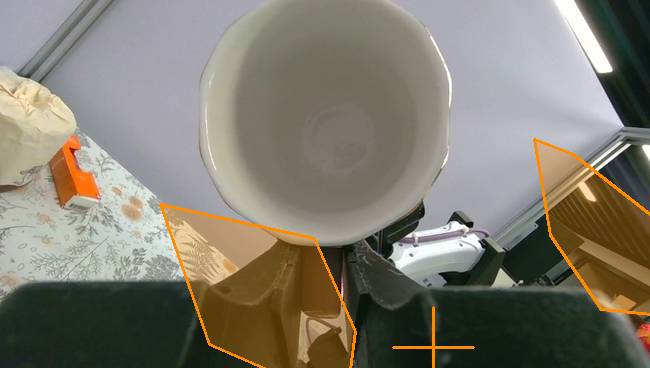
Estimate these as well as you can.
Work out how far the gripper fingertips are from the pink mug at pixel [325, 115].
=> 51 mm
